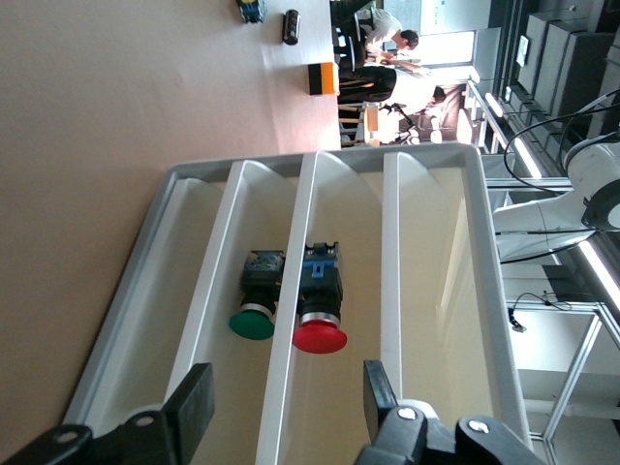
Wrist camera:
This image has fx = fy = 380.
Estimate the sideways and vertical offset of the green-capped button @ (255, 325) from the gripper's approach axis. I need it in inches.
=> The sideways and vertical offset from the gripper's axis to the green-capped button @ (255, 325) is 1.5 inches to the left and 1.0 inches down.
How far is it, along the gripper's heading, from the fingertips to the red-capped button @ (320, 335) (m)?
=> Only counting the approach direction, the red-capped button @ (320, 335) is forward of the fingertip plane by 0.081 metres.
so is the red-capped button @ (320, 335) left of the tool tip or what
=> no
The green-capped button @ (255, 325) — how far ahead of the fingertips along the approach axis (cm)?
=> The forward offset of the green-capped button @ (255, 325) from the gripper's fingertips along the tool axis is 14.9 centimetres.
